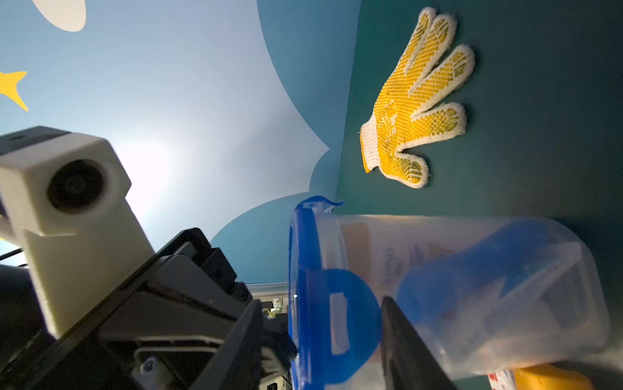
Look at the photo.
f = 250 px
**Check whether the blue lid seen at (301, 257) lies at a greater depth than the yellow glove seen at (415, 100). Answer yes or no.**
no

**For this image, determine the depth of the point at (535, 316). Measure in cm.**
11.6 centimeters

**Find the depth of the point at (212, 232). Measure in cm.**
70.8 centimeters

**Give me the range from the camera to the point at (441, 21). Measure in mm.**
216 millimeters

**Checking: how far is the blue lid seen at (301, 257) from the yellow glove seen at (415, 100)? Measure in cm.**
23.4 centimeters

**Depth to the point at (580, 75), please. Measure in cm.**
12.4 centimeters

